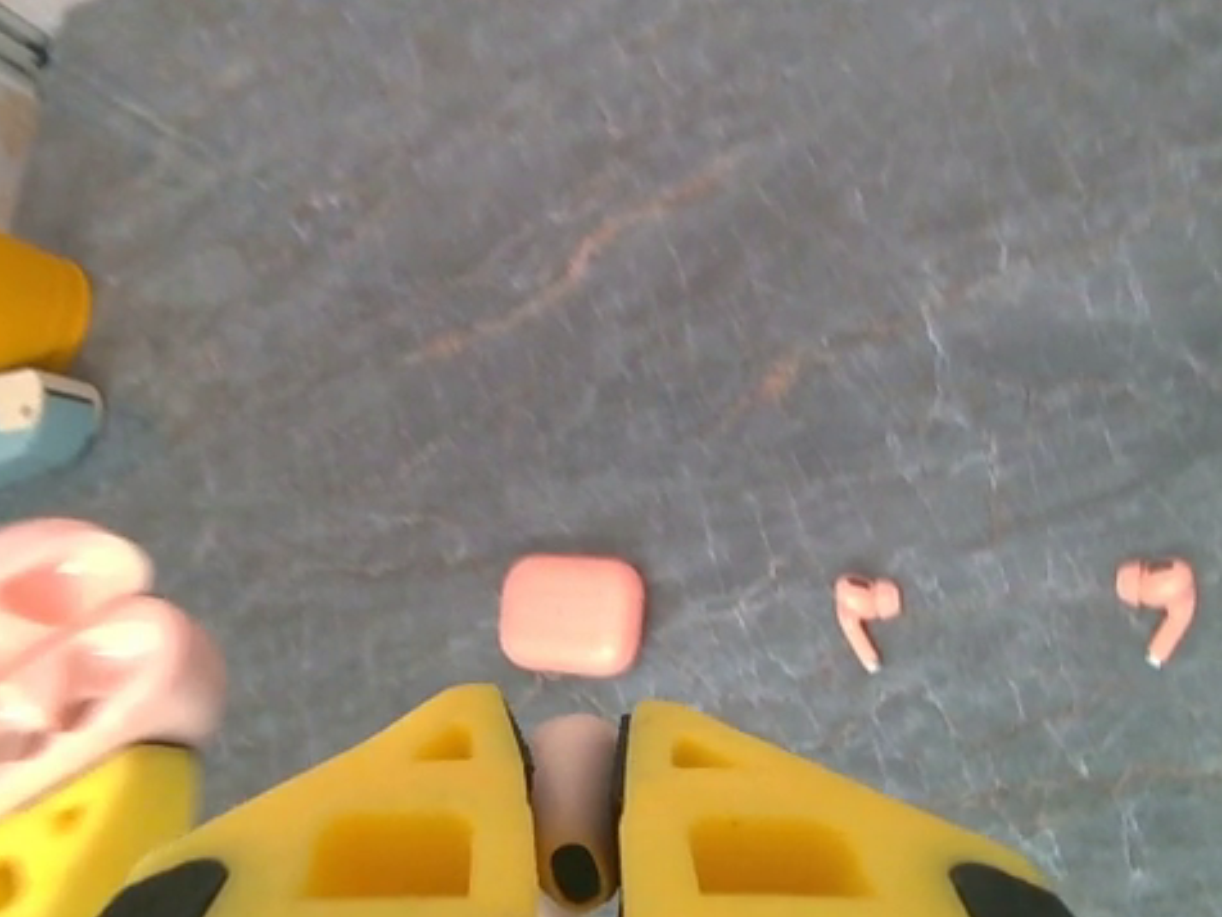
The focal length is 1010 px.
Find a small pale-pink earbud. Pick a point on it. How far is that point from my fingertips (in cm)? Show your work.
Where the fingertips would meet: pixel (589, 752), depth ≈ 9.3 cm
Small pale-pink earbud: pixel (863, 599), depth ≈ 34.9 cm
Forward = object depth − fingertip depth = 34.9 − 9.3 = 25.6 cm
Right of the fingertips ≈ 9.7 cm
Down from the fingertips ≈ 4.3 cm
Distance = √(forward² + right² + down²) = √(25.6² + 9.7² + 4.3²) = 27.7 cm
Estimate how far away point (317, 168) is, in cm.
56.1
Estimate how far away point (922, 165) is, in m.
0.398
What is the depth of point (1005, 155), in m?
0.384
